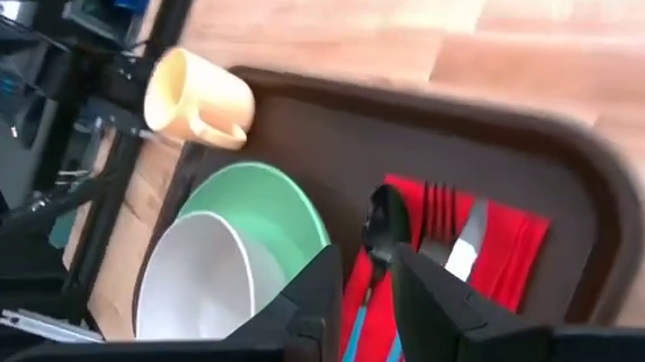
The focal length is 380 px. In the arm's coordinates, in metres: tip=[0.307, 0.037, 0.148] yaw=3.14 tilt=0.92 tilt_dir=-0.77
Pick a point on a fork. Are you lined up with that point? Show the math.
Fork: at (439, 197)
Where the gripper would land if lowered straight down: (528, 268)
Error right in the picture: about -0.051 m
Error up in the picture: about 0.050 m
Picture right, in the arm's axes = (cos(yaw), sin(yaw)) = (cos(3.14), sin(3.14)) = (-1.000, 0.002)
Picture up, in the arm's axes = (-sin(yaw), cos(yaw)) = (-0.002, -1.000)
Move = error right * picture right + error up * picture up = -0.051 * (-1.000, 0.002) + 0.050 * (-0.002, -1.000) = (0.051, -0.050) m
Target = tip + move = (0.307, 0.037) + (0.051, -0.050) = (0.358, -0.013) m
Distance to move = sqrt(0.051^2 + (-0.050)^2) = 0.071 m
Lined up (within 0.02 m)? 0.071 >= 0.02, so no
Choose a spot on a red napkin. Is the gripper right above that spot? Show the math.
Red napkin: at (516, 228)
Where the gripper would land if lowered straight down: (528, 268)
Error right in the picture: about -0.004 m
Error up in the picture: about 0.023 m
Picture right, in the arm's axes = (cos(yaw), sin(yaw)) = (cos(3.14), sin(3.14)) = (-1.000, 0.002)
Picture up, in the arm's axes = (-sin(yaw), cos(yaw)) = (-0.002, -1.000)
Move = error right * picture right + error up * picture up = -0.004 * (-1.000, 0.002) + 0.023 * (-0.002, -1.000) = (0.004, -0.023) m
Target = tip + move = (0.307, 0.037) + (0.004, -0.023) = (0.311, 0.014) m
Distance to move = sqrt(0.004^2 + (-0.023)^2) = 0.023 m
Lined up (within 0.02 m)? 0.023 >= 0.02, so no
